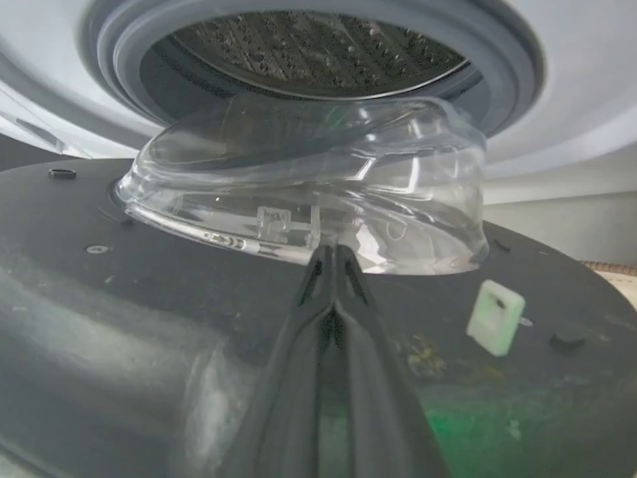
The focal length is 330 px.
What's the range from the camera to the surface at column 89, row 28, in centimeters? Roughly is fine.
Maybe 17 centimeters.
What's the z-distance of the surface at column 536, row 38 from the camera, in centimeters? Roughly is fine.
Around 15 centimeters.
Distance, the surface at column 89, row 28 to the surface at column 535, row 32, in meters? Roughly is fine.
About 0.23 meters apart.
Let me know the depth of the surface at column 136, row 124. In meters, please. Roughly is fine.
0.33 meters or so.
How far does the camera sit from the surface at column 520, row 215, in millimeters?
I'd estimate 604 millimeters.
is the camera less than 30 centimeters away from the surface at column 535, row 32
yep
